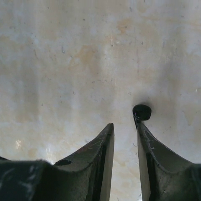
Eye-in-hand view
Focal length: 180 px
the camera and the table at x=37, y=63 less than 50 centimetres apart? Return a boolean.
True
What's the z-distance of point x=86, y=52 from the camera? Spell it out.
Nineteen centimetres
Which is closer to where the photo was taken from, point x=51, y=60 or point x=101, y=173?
Point x=101, y=173
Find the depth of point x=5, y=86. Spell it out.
Twenty-six centimetres
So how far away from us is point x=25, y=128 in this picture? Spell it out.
Twenty-seven centimetres
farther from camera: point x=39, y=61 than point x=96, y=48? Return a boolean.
True
